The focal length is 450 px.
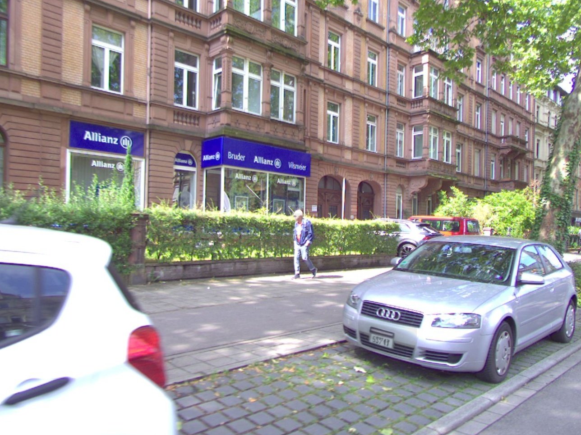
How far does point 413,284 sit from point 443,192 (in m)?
25.6

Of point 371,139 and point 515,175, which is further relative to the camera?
point 515,175

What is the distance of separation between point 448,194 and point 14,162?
2791 centimetres

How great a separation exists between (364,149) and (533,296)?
21.0 meters

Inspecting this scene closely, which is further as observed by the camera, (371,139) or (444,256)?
(371,139)

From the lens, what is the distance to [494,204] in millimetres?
27603

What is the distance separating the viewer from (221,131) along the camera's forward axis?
55.0ft

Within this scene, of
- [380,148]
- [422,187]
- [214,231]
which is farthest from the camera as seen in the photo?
[422,187]

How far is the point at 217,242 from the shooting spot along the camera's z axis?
36.1 feet

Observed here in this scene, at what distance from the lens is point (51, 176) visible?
13.8m

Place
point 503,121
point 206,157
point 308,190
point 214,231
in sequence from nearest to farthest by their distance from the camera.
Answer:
1. point 214,231
2. point 206,157
3. point 308,190
4. point 503,121

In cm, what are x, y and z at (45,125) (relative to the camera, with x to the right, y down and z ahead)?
(-763, -276, 1365)

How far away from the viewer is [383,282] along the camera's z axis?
16.8 ft

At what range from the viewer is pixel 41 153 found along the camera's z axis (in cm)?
1359

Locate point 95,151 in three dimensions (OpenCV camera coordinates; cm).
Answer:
(-657, -212, 1485)

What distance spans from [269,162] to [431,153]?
576 inches

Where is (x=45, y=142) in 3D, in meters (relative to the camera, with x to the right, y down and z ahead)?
(-7.66, -2.25, 13.67)

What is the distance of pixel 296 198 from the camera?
2033 centimetres

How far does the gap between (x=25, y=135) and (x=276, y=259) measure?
8.49m

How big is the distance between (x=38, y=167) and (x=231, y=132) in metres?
6.71

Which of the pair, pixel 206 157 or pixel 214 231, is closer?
pixel 214 231

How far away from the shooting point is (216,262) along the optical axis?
10984mm

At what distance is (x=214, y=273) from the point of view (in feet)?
35.7
